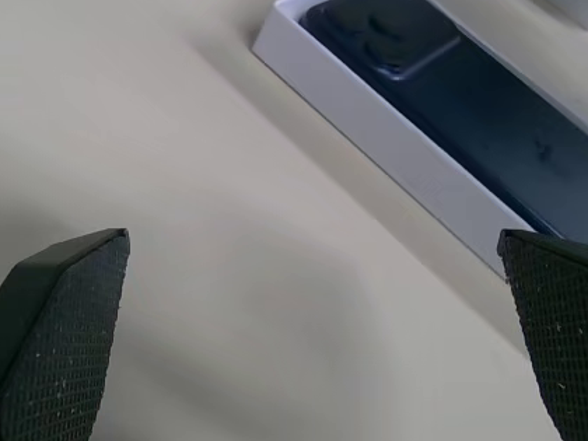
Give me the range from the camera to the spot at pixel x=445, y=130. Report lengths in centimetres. 17.5 centimetres.
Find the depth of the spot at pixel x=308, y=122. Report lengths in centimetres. 18.5 centimetres.
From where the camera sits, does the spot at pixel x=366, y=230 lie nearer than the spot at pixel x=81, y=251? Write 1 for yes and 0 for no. 0
